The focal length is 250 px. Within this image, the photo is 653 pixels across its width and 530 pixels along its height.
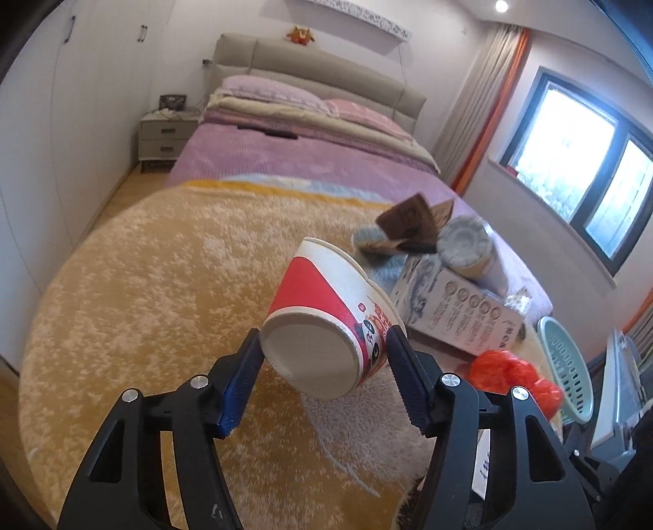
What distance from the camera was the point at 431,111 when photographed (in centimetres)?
213.3

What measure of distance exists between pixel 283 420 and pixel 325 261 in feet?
0.32

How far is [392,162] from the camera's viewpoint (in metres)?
1.55

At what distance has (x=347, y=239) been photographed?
27.0 cm

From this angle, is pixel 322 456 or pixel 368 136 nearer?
pixel 322 456

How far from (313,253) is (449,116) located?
297.5cm

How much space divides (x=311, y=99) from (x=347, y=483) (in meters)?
1.71

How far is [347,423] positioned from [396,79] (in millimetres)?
2650

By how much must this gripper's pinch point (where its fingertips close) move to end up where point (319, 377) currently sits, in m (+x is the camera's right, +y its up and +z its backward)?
(-0.003, -0.013, 0.027)

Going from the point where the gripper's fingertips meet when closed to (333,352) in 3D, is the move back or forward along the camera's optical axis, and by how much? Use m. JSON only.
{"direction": "back", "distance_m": 0.032}

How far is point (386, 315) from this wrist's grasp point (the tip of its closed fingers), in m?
0.03

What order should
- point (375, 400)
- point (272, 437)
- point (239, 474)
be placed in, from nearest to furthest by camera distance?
point (239, 474) < point (272, 437) < point (375, 400)

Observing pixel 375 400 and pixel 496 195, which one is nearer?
pixel 375 400

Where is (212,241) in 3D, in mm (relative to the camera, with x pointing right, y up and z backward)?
(-98, 24, -198)

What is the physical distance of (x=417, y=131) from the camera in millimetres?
2276

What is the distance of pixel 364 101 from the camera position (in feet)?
5.88

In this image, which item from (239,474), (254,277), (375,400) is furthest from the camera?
(254,277)

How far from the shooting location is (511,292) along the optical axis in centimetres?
79.3

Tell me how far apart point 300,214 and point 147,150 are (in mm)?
1914

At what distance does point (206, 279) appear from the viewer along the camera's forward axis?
0.17 m

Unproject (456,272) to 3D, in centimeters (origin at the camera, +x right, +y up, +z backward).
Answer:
(10.3, -0.2, -18.2)

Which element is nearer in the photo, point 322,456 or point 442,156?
point 322,456

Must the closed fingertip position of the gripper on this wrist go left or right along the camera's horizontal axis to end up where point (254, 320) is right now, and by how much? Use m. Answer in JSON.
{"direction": "left", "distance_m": 0.050}

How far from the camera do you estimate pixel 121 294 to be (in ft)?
0.44

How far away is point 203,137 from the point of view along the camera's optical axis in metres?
0.91

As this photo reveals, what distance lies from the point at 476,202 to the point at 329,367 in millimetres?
2542

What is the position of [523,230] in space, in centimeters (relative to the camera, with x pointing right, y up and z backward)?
(165.4, 33.2, -161.8)
